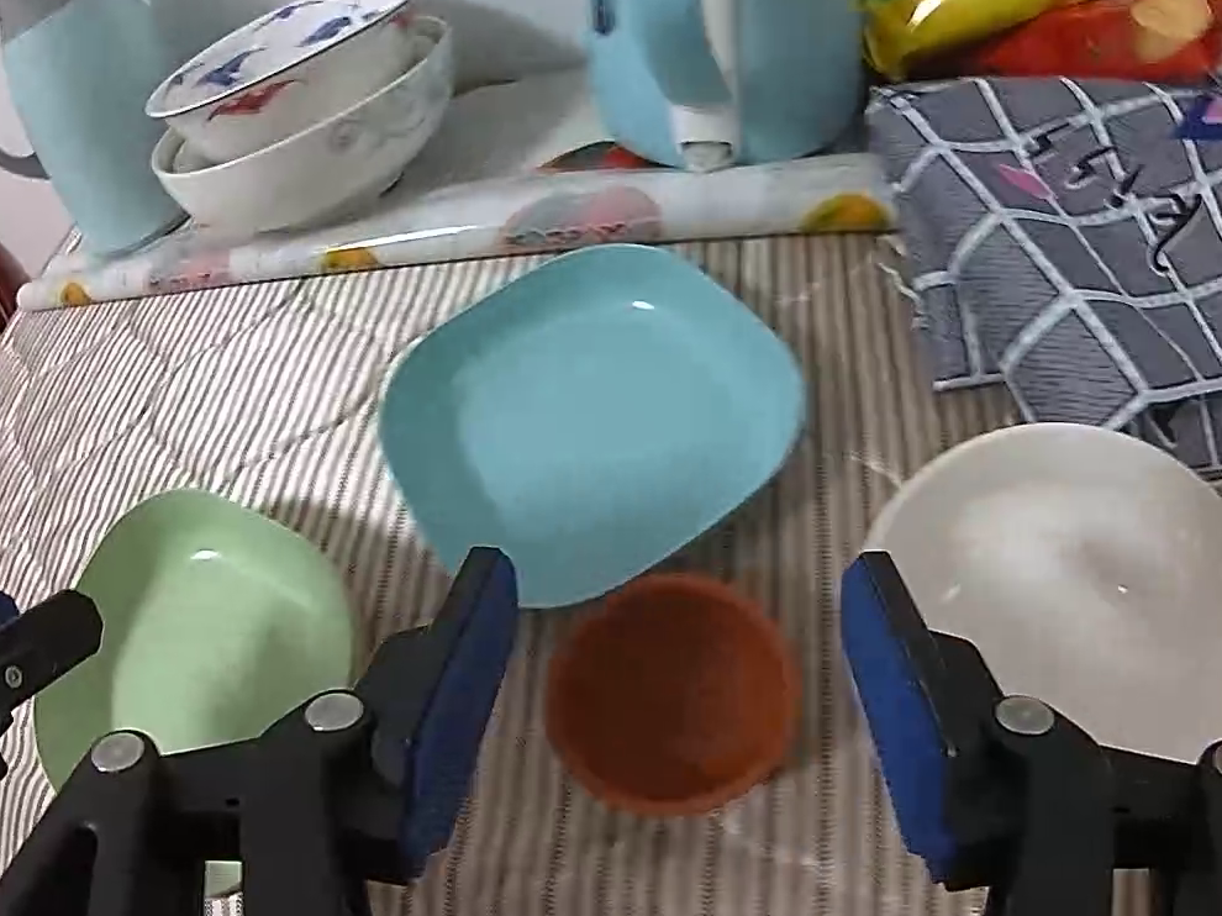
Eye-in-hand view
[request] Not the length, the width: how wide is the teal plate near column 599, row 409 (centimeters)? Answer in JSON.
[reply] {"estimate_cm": 14.2}
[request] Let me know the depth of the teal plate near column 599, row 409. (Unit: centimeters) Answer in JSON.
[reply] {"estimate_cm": 29.0}
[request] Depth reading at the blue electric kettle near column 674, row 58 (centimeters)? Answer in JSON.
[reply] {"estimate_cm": 27.6}
